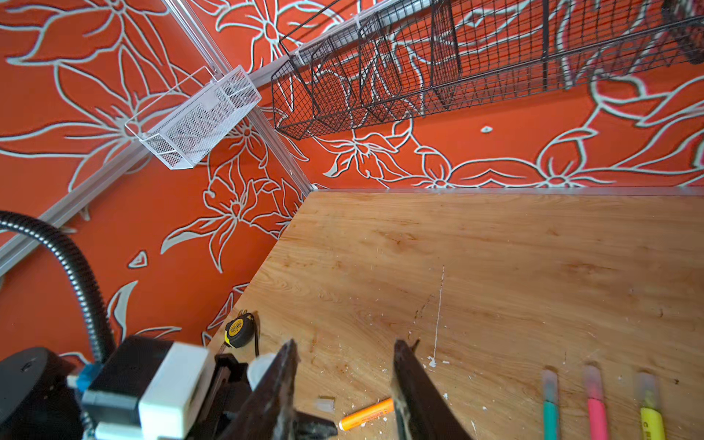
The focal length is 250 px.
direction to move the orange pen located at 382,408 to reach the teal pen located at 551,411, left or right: right
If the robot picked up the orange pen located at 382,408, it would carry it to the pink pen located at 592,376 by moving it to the right in the frame.
